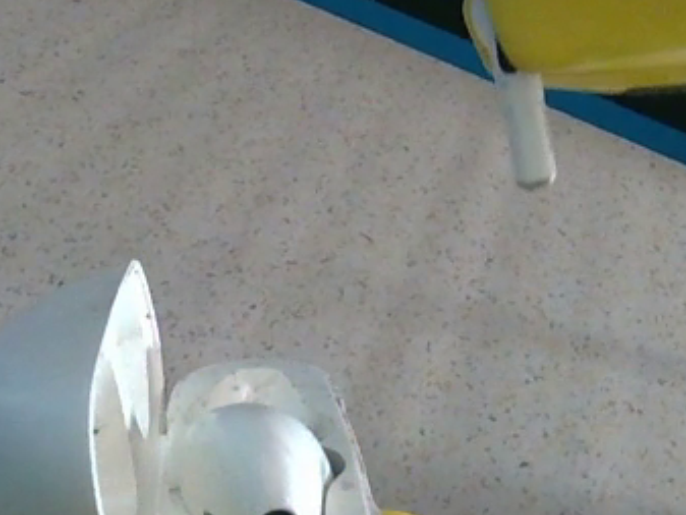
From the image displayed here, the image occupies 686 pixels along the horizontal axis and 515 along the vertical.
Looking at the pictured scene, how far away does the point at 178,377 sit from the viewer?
1.012ft

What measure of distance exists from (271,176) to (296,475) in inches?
13.89

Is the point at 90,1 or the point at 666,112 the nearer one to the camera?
the point at 90,1

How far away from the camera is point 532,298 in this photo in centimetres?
40.5

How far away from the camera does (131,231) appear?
356mm

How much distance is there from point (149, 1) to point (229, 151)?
0.15 metres

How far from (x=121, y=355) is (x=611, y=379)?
341 millimetres

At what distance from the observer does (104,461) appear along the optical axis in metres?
0.06

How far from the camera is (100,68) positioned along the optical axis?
43.4 cm

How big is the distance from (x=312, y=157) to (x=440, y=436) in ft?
0.57

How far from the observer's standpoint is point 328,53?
513 mm

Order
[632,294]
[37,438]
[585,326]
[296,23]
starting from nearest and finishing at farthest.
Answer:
[37,438] → [585,326] → [632,294] → [296,23]

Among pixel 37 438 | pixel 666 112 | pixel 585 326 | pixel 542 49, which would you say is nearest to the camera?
pixel 37 438

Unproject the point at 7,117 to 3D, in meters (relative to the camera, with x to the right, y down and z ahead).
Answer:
(-0.169, -0.071, 0.385)

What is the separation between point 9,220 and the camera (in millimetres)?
339

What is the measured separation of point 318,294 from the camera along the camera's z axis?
1.190 ft

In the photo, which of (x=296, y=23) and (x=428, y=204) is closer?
(x=428, y=204)

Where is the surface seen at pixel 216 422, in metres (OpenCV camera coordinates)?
(-0.011, 0.015, 0.070)

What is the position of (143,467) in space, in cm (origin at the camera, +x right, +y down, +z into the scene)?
(-1.9, 2.0, 7.4)

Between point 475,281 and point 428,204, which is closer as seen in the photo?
point 475,281

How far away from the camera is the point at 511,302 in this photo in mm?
398

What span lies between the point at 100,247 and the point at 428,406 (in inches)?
6.21

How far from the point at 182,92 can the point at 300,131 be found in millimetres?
70
